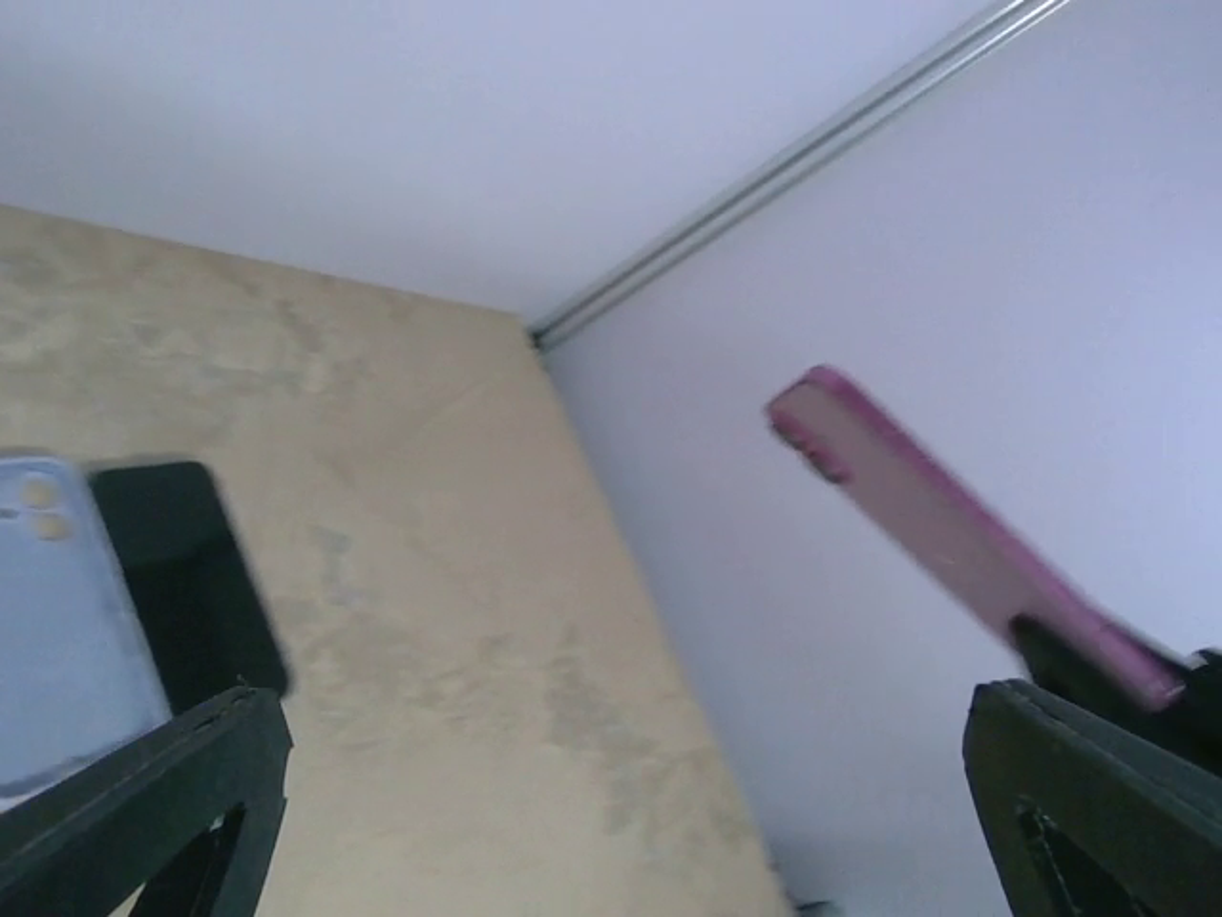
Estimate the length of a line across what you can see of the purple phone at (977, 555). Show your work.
Physical size ≈ 14.5 cm
Edge pixels: (791, 389), (1145, 706)
Apparent size = sqrt((1145 - 791)^2 + (706 - 389)^2) = 475 px
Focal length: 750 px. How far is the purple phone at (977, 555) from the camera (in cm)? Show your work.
Depth = focal length * physical size / apparent size = 750 * 14.5 / 475 = 22.9 cm
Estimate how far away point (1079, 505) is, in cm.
68.4
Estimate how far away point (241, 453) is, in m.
0.468
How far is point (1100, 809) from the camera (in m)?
0.069
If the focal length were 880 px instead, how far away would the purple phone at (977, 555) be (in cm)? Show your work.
Depth = focal length * physical size / apparent size = 880 * 14.5 / 475 = 26.9 cm
